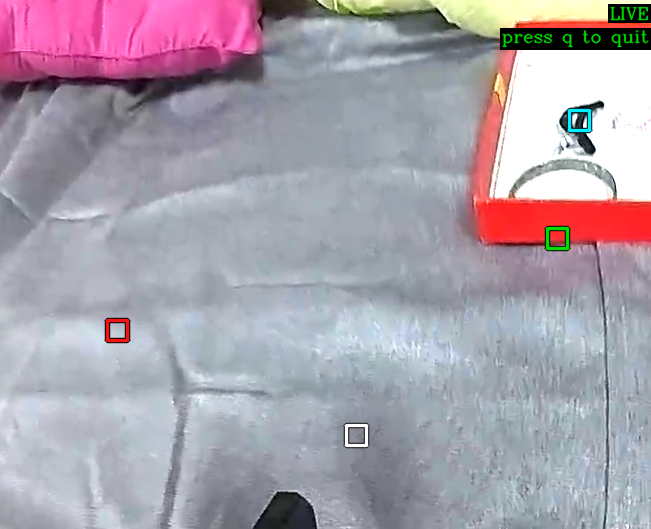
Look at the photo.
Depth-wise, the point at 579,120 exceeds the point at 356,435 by 10 cm.
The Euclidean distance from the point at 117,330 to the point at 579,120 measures 32 cm.
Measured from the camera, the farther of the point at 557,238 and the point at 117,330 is the point at 117,330.
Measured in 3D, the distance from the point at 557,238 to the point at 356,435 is 15 cm.
